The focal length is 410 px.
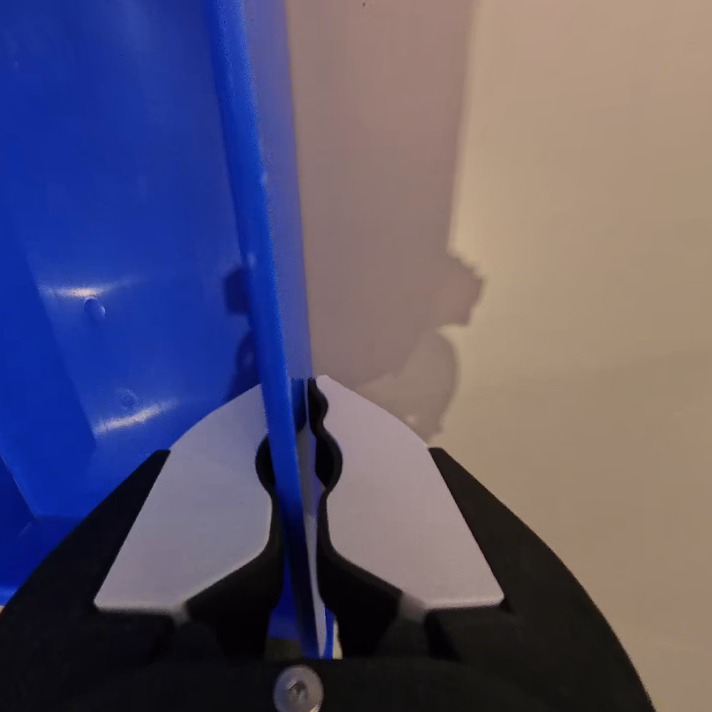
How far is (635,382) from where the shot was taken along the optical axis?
0.176 meters

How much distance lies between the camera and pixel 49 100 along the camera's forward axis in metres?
0.143

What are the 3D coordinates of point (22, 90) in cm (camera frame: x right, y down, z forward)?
(-11.7, -9.2, 14.3)

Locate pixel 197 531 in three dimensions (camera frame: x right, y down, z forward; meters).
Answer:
(-0.029, 0.033, 0.070)

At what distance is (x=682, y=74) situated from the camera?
14.1cm

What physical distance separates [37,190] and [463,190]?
6.25 inches

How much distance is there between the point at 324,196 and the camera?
155 millimetres

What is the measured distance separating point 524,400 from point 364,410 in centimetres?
9.8

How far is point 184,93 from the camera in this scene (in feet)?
0.463

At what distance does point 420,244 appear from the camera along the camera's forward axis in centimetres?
16.0

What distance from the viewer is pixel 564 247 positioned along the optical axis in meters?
0.159

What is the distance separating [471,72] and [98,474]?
23.6cm

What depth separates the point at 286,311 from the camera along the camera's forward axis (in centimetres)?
8.6

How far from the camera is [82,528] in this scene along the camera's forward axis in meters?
0.068

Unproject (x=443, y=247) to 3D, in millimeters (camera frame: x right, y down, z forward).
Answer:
(30, -37, 160)
